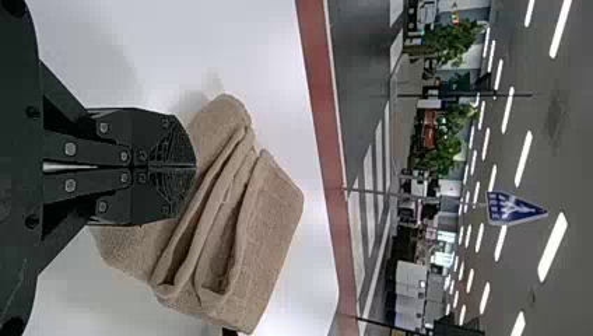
How much distance separates the camera from the towel @ (270,224)? (Unit: m) Digits only.
=> 0.34
From the camera, how far is pixel (522,297)? (Unit: m) Digits only.
=> 5.06
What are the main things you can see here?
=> Towel, black gripper, white table, plants, ceiling lights, hanging sign
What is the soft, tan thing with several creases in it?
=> It is a folded towel.
camera to pixel (253,171) distance pls
(Unit: m) Digits only.
=> 0.32
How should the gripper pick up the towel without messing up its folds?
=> Pinch all the layers together gently
Of pixel (3,119) and pixel (263,122), which sits deeper in the scene?
=> pixel (263,122)
